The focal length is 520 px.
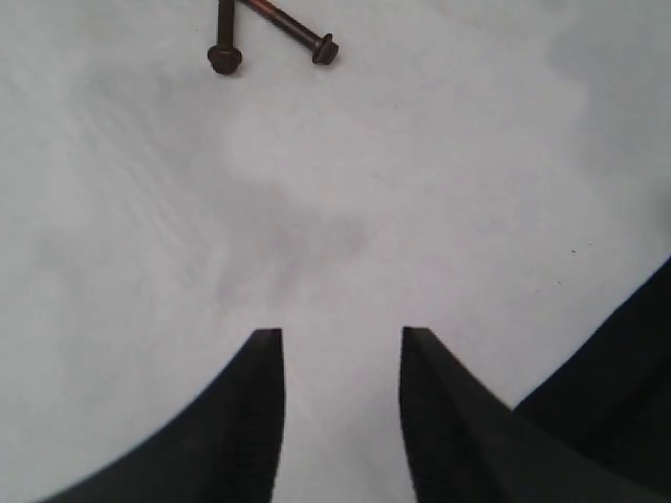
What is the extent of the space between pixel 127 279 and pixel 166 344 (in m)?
0.041

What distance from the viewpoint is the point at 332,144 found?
1.076ft

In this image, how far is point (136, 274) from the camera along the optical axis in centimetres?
28.0

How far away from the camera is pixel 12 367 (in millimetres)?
258

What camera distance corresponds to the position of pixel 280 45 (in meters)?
0.329

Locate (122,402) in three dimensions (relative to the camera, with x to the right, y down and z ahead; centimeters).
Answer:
(-11.1, 9.0, 27.1)

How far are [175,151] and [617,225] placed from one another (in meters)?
0.290

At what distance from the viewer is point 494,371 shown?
316 mm

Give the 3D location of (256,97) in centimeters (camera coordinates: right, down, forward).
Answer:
(-4.9, -8.1, 31.9)

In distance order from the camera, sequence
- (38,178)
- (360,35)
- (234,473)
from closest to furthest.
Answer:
1. (234,473)
2. (38,178)
3. (360,35)

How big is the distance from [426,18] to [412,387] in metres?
0.326

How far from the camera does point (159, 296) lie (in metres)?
0.281

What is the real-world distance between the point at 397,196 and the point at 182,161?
133mm

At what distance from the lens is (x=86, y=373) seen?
0.874ft

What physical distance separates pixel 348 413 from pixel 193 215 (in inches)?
5.66

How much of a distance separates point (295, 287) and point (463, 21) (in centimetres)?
22.9

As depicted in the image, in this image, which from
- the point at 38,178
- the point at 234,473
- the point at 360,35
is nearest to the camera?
the point at 234,473

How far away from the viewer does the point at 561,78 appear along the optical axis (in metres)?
0.376

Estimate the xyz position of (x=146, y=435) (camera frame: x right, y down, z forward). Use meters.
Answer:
(-0.098, 0.107, 0.271)

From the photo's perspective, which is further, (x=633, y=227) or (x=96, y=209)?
(x=633, y=227)

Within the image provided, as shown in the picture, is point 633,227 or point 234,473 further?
point 633,227

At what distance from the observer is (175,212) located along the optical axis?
0.292 metres
